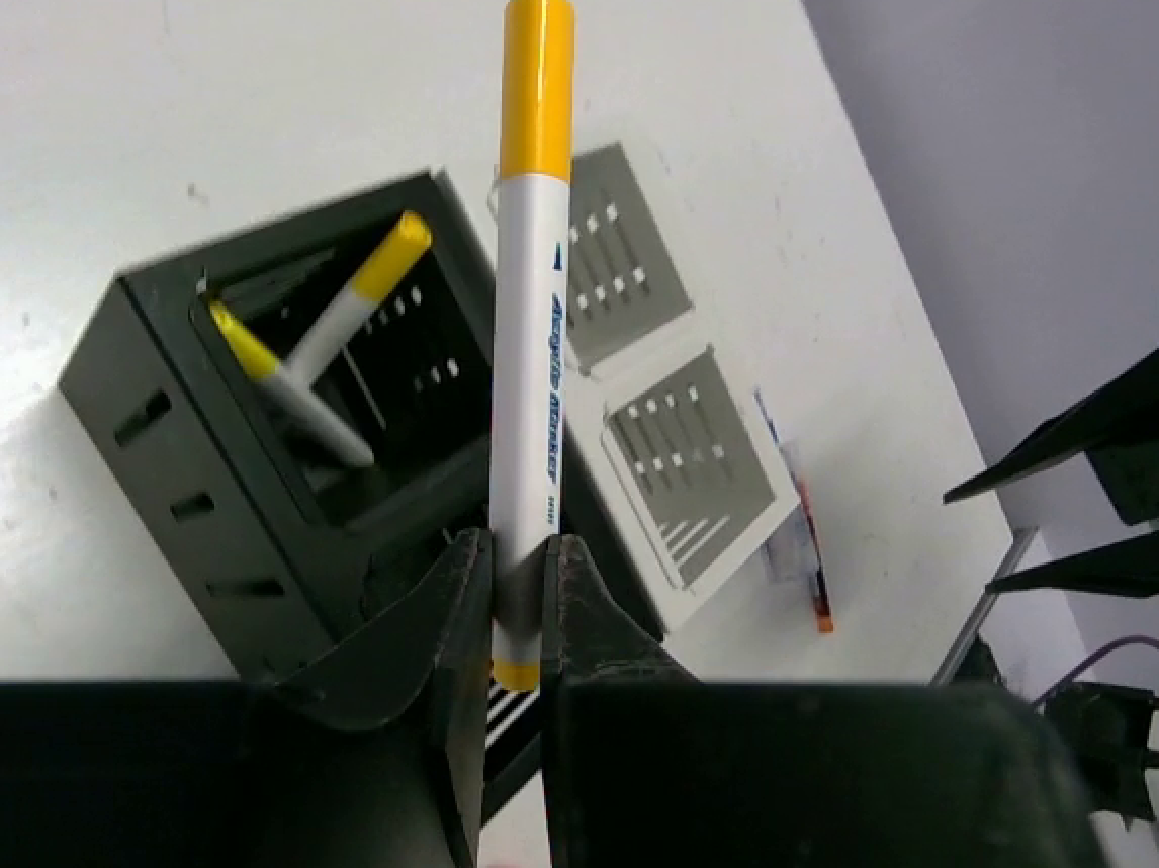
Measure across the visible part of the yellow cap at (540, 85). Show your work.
Real span ≈ 1.2 cm
Endpoints: (501, 84), (570, 86)
Apparent span = sqrt((570 - 501)^2 + (86 - 84)^2) = 69 px
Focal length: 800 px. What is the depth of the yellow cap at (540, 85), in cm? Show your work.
Depth = focal length * real span / apparent span = 800 * 1.2 / 69 = 13.9 cm
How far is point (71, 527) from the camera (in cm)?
29.7
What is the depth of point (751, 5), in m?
0.642
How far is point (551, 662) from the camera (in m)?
0.085
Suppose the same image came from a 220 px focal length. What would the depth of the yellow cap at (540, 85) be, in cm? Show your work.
Depth = focal length * real span / apparent span = 220 * 1.2 / 69 = 3.8 cm
